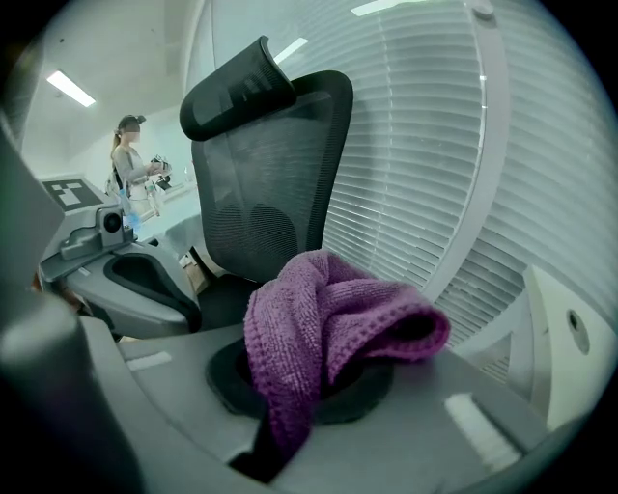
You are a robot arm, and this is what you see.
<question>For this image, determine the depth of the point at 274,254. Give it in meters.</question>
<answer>The depth is 0.378 m.</answer>
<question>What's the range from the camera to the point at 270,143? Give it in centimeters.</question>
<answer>That's 27.4 cm.</answer>
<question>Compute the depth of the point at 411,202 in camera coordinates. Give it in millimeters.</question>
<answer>About 241 mm.</answer>
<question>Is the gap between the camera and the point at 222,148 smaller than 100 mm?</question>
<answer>Nope</answer>
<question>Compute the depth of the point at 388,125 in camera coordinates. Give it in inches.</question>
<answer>Estimated at 7.9 in.</answer>
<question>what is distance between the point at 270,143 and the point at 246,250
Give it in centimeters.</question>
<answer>Roughly 29.6 cm in a straight line.</answer>
